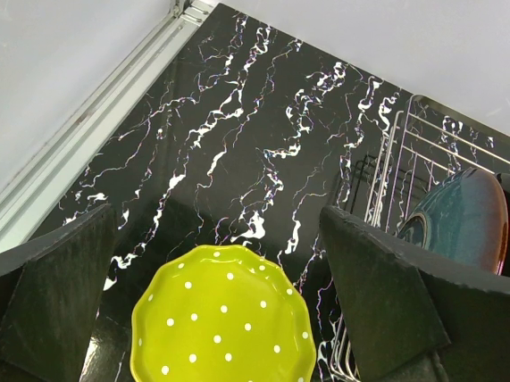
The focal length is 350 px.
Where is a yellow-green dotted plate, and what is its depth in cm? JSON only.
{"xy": [221, 315], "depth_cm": 37.5}
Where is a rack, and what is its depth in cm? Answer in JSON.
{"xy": [422, 152], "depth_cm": 60.2}
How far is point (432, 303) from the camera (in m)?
0.072
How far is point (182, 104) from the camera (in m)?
0.542
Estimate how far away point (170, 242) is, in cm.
43.0
